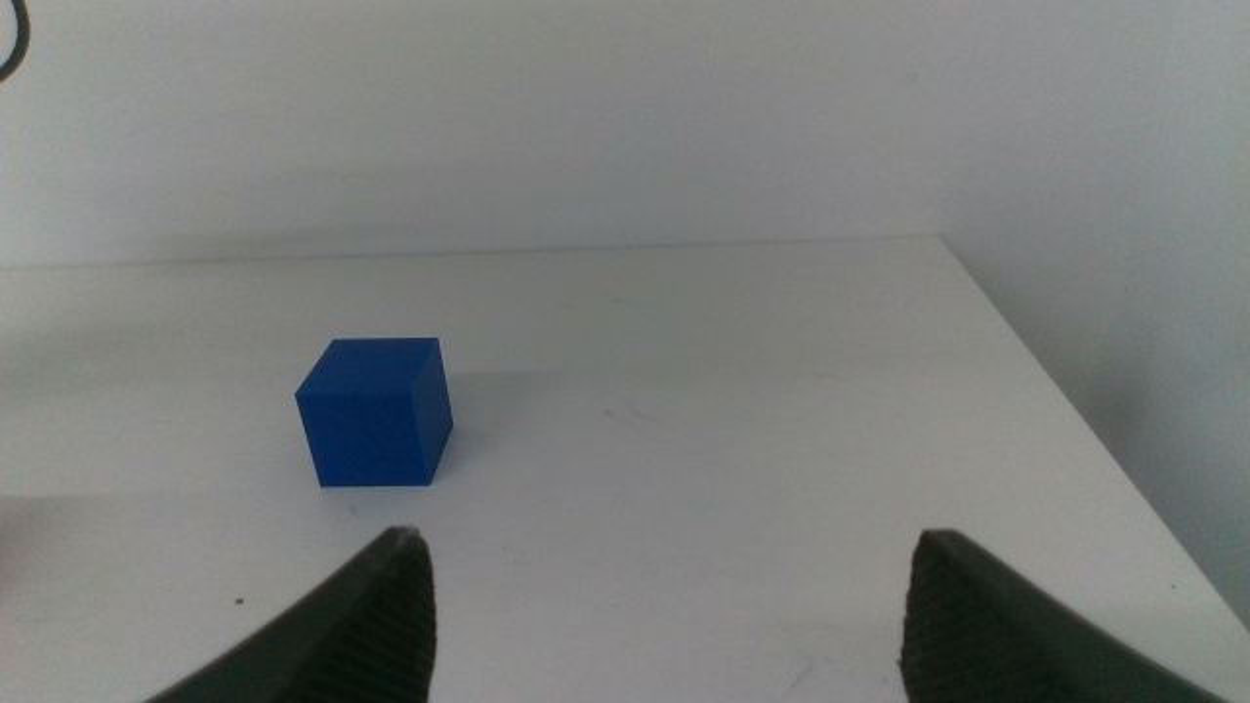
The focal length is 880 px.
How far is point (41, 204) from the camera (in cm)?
64.0
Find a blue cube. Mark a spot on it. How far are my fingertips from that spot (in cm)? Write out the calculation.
Where the fingertips would meet: at (674, 585), depth ≈ 11.9 cm
Blue cube: at (375, 413), depth ≈ 39.0 cm
Ahead = object depth - fingertip depth = 39.0 - 11.9 = 27.1 cm
Right of the fingertips ≈ -11.6 cm
Down from the fingertips ≈ -0.4 cm
Distance = sqrt(ahead^2 + right^2 + down^2) = sqrt(27.1^2 + (-11.6)^2 + (-0.4)^2) = 29.5 cm
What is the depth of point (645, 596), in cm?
34.6
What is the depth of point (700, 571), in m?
0.357
